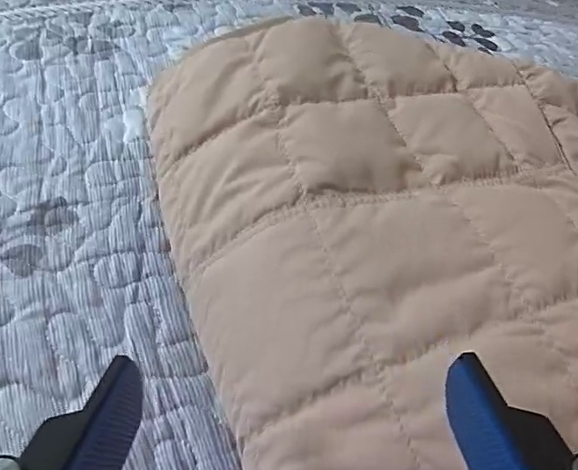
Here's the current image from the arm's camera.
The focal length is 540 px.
Tell me the distance from the viewpoint to the point at [490, 432]. Roughly is fine. Write numbers in words.
nine centimetres
Tell me the distance from the viewpoint to the point at [154, 374]. Roughly is fine. Write numbers in words.
twenty-one centimetres
Tell me the distance from the viewpoint to the point at [428, 177]. Roughly is fine. Write numbers in words.
twenty centimetres
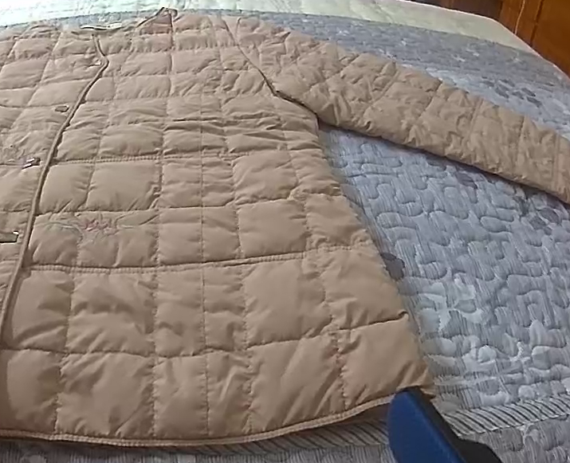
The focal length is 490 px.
Tell me the distance from the viewpoint to the point at [505, 52]. Roughly is fine. Write numbers in words.
seventy-three centimetres
Tell me the distance from the viewpoint to the point at [122, 242]. Roughly is fine. Write numbers in words.
thirty-one centimetres
Tell me the distance from the viewpoint to the point at [437, 35]. Roughly is fine. Write numbers in words.
seventy-two centimetres
